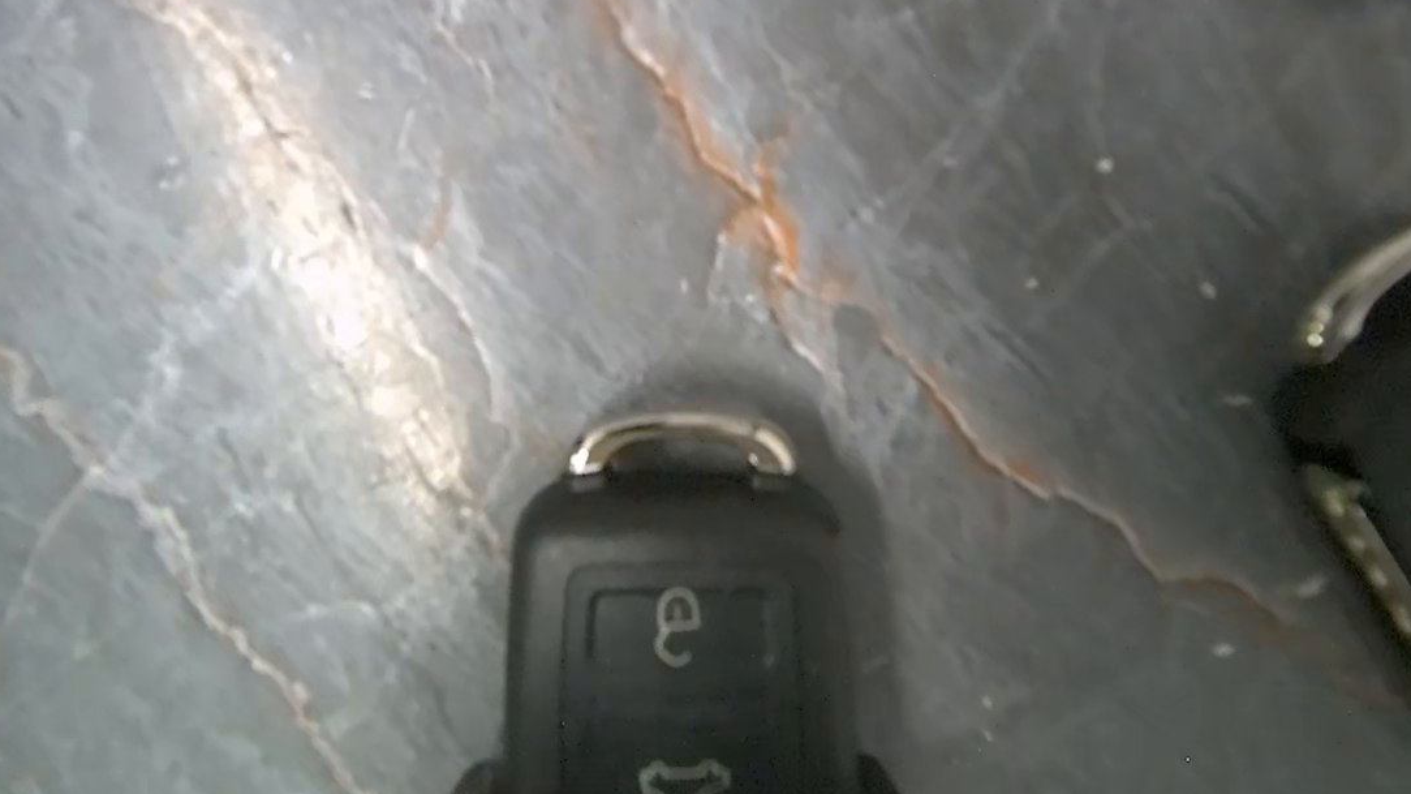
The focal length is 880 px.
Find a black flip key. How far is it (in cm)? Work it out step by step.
Position in the image: (683, 758)
Endpoints: (507, 741), (855, 741)
Size in the image = 855 - 507 = 348 px
Physical size ≈ 3.2 cm
Depth = focal length * physical size / size in the image = 880 * 3.2 / 348 = 8.1 cm
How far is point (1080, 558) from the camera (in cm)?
9.5
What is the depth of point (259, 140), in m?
0.091
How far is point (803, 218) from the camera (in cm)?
9.2
